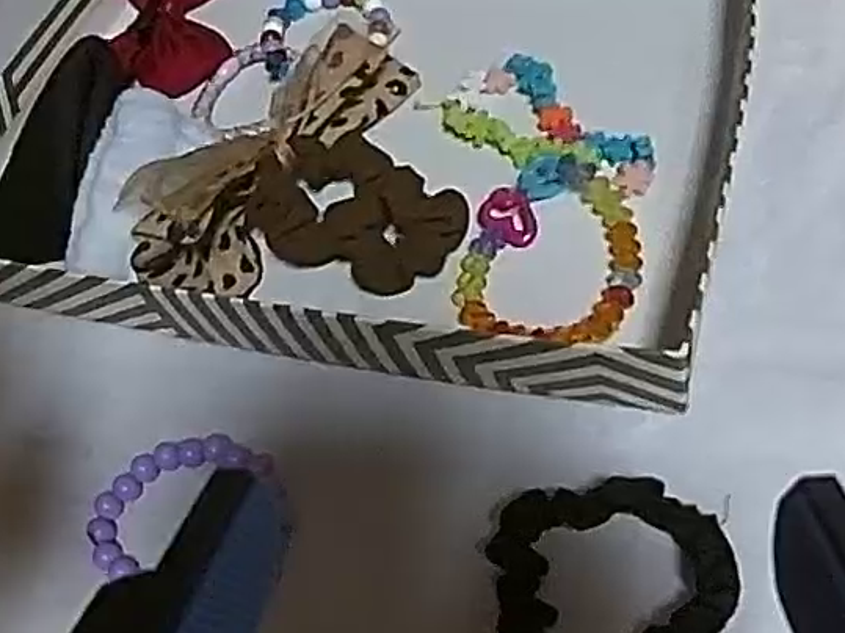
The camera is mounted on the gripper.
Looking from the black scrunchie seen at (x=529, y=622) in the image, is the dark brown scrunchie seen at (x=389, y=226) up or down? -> up
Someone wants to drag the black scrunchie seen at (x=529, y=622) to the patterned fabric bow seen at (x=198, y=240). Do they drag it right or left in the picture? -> left
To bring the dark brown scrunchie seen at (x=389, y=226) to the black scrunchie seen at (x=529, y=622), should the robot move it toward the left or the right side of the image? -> right
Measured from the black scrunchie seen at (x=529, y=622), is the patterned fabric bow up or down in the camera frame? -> up
